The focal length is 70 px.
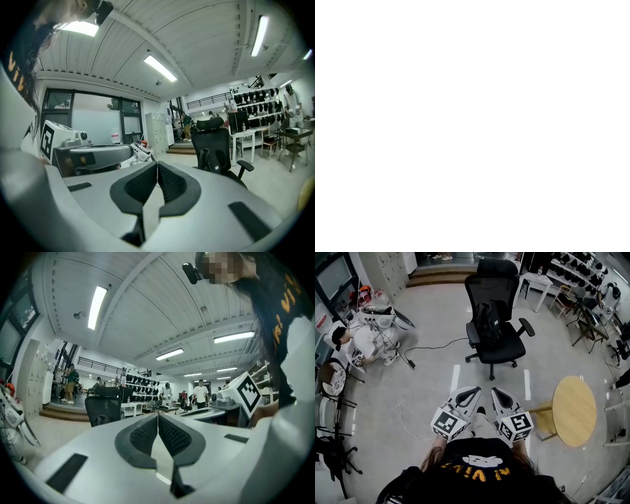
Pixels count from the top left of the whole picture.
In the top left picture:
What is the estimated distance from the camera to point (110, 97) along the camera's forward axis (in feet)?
7.764

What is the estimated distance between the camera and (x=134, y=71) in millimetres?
1826

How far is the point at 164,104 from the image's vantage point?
4457 millimetres

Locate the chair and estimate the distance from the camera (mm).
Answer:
(212, 139), 823 mm

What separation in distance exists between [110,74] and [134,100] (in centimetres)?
154.2

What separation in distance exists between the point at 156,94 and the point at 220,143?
11.179 ft

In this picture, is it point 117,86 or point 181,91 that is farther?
point 181,91

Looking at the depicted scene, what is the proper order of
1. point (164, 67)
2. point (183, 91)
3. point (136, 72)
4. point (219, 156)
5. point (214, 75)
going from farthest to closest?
point (183, 91), point (214, 75), point (136, 72), point (164, 67), point (219, 156)

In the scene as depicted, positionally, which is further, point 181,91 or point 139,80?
point 181,91

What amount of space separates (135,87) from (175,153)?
10.328ft

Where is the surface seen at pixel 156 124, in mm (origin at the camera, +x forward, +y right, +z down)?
(2963, -56, -3)

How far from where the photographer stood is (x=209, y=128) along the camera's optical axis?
80.7 centimetres

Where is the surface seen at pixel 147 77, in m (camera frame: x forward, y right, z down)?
(2.195, -0.355, -1.553)

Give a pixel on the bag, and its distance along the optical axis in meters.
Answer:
(212, 160), 0.623 meters

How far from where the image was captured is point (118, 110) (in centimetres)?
258.4

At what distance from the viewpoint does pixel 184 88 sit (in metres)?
3.145

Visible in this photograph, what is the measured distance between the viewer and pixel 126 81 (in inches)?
86.66

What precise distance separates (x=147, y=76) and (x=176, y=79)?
938mm

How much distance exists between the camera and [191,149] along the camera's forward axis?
9.308 feet
